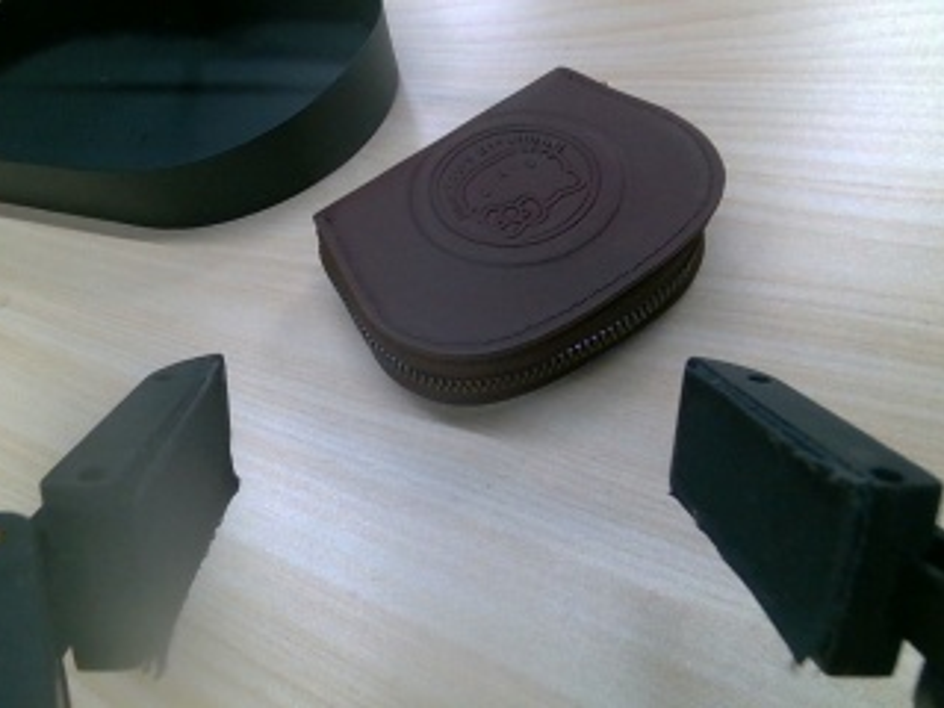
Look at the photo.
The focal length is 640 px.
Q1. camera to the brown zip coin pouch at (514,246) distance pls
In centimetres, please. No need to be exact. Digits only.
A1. 17

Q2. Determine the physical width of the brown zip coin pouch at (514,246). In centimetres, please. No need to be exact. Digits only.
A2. 11

